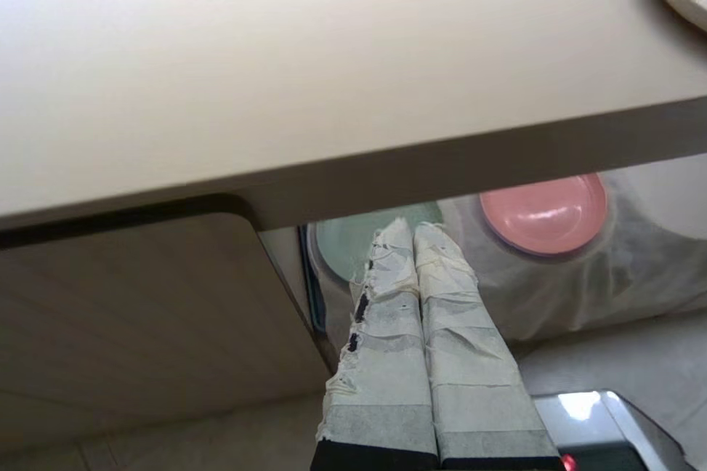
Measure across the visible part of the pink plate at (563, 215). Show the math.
True size ≈ 18.1 cm
Endpoints: (492, 228), (607, 208)
Size in pixels = √((607 − 492)² + (228 − 208)²) = 117 px
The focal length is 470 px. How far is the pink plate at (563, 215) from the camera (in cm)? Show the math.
Distance = focal length × true size / size in pixels = 470 × 18.1 / 117 = 72.7 cm
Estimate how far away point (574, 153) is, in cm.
34.5
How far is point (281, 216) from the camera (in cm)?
34.1
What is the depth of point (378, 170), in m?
0.316
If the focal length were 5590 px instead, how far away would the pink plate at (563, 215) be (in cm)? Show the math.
Distance = focal length × true size / size in pixels = 5590 × 18.1 / 117 = 864.8 cm
